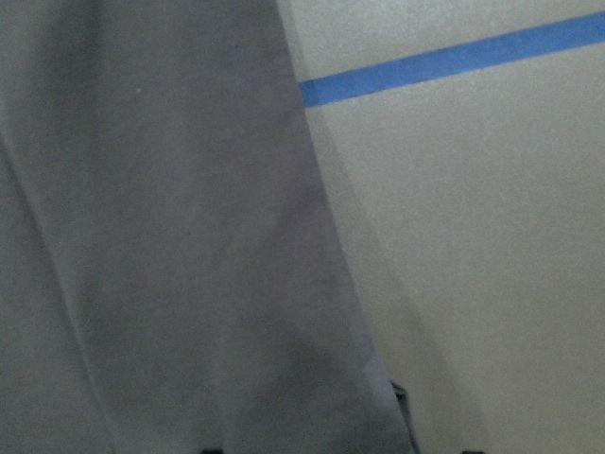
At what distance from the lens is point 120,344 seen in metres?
0.170

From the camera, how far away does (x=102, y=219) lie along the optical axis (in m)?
0.173

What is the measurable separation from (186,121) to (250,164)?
31 millimetres

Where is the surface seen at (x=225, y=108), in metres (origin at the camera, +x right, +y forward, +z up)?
(-0.030, 0.168, 0.045)

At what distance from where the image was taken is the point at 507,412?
0.149 meters

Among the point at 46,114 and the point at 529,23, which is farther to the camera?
the point at 46,114

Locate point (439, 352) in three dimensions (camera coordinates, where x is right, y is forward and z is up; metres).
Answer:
(0.048, 0.154, -0.045)

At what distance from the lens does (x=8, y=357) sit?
0.595 ft

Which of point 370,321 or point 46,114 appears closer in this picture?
point 370,321

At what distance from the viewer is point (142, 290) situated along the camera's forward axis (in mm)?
170

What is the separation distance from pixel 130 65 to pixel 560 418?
0.203 m

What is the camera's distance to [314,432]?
0.514 ft

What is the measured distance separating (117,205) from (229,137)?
5.2cm

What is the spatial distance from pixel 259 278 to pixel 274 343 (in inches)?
0.95

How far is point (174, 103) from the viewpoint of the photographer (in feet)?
0.557

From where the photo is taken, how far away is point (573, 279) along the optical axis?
14.7cm

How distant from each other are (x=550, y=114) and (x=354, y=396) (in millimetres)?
119

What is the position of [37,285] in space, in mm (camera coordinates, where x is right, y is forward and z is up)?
(-109, 179, -24)

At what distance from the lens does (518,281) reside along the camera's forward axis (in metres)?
0.150

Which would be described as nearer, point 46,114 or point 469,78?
point 469,78
